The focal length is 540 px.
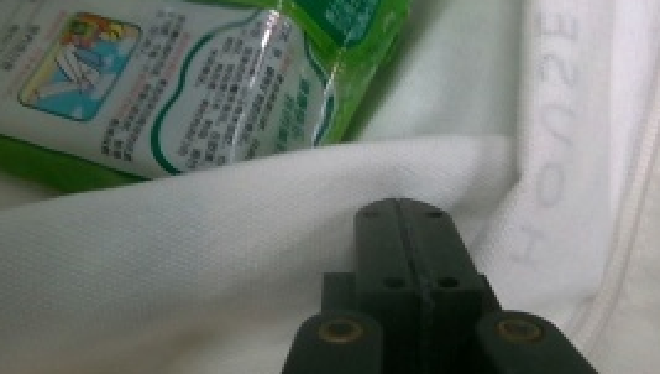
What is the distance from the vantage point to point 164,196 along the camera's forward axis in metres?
0.086

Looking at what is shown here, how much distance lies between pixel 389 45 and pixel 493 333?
3.40 inches

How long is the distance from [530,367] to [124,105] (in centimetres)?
9.9

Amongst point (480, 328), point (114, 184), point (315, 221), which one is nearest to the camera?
point (480, 328)

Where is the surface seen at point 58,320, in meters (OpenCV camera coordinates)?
(-0.041, 0.020, 0.081)

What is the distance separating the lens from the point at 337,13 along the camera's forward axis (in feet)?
0.439

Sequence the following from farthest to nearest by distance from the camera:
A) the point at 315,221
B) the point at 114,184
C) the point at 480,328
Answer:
1. the point at 114,184
2. the point at 315,221
3. the point at 480,328

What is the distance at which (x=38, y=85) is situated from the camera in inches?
4.90

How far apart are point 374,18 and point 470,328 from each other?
8.9cm

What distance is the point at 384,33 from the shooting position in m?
0.138

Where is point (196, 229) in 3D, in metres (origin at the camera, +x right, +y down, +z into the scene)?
(-0.021, 0.007, 0.086)

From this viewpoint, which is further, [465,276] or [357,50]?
[357,50]

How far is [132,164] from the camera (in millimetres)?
117

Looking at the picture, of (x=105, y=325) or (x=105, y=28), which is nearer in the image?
(x=105, y=325)

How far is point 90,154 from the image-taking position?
119mm

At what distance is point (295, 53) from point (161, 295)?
65 mm

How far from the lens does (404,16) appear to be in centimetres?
14.0

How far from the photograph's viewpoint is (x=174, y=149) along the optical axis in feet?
0.378

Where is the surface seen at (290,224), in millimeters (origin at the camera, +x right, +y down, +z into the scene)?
(-7, 6, 91)

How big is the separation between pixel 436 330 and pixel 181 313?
0.135ft

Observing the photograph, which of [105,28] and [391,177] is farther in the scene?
[105,28]

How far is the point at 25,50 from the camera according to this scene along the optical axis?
129mm
